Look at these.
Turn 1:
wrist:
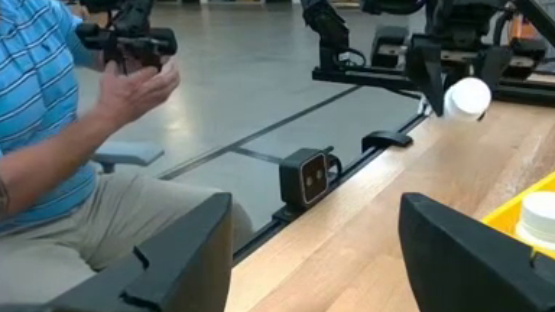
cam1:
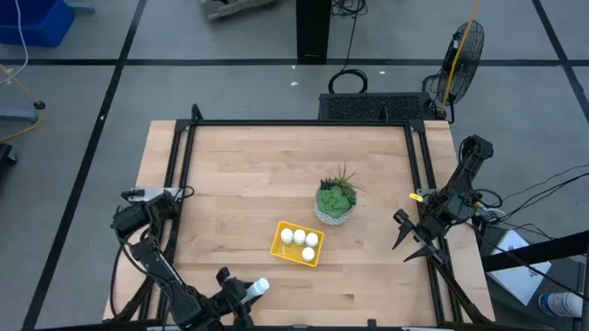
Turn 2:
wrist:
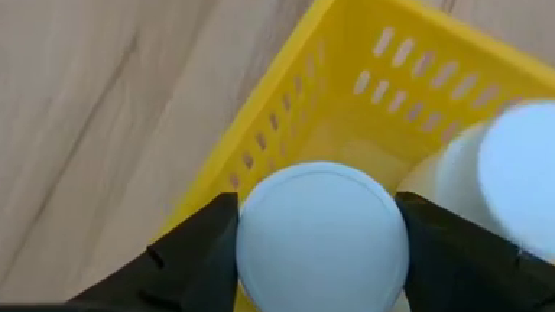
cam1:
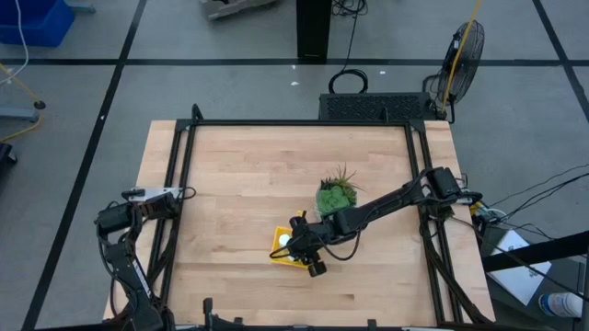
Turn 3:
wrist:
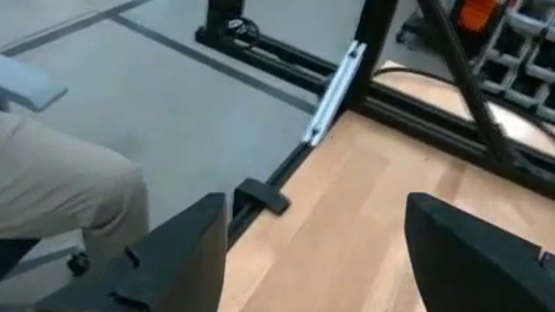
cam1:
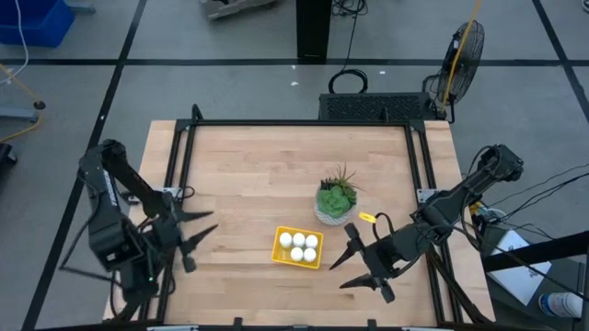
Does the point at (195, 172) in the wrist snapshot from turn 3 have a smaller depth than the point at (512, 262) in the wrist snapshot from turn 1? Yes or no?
no
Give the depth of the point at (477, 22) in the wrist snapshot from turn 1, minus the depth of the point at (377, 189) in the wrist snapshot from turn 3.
-78mm
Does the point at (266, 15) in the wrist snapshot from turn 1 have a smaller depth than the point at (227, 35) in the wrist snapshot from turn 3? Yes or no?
no
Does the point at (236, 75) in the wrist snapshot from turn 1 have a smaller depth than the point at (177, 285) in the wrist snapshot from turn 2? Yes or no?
no
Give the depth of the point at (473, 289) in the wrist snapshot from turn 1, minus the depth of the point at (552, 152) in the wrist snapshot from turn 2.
-29mm
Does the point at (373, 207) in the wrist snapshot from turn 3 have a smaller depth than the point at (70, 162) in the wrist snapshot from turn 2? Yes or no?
no
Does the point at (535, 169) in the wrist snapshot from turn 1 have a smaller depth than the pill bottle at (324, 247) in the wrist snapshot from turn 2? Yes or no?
no
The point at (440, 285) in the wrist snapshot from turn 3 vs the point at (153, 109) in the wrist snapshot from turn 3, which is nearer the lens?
the point at (440, 285) in the wrist snapshot from turn 3
